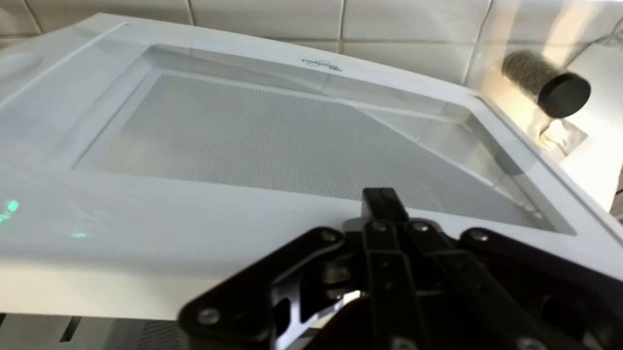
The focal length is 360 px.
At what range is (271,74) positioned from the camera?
0.324 meters

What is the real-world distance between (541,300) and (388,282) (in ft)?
0.160

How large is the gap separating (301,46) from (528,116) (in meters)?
0.320

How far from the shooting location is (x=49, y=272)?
13.1cm

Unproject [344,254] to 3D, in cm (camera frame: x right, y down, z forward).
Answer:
(1.1, 2.6, 12.1)

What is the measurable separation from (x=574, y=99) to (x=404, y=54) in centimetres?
17.8

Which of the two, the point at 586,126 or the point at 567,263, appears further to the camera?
the point at 586,126

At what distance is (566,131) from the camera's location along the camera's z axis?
451mm

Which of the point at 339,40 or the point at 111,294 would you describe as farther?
the point at 339,40

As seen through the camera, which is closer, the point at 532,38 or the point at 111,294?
the point at 111,294

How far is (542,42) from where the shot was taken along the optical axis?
408mm

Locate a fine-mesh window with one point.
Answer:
[292,146]

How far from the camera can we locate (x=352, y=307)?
0.093 meters

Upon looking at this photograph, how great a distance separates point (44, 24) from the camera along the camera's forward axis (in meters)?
0.362

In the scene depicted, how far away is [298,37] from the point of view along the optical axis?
0.384 metres

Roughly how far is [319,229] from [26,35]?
1.366 feet

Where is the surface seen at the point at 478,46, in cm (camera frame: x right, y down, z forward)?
(18.6, -14.7, 40.4)

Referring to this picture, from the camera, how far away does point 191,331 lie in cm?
8.0
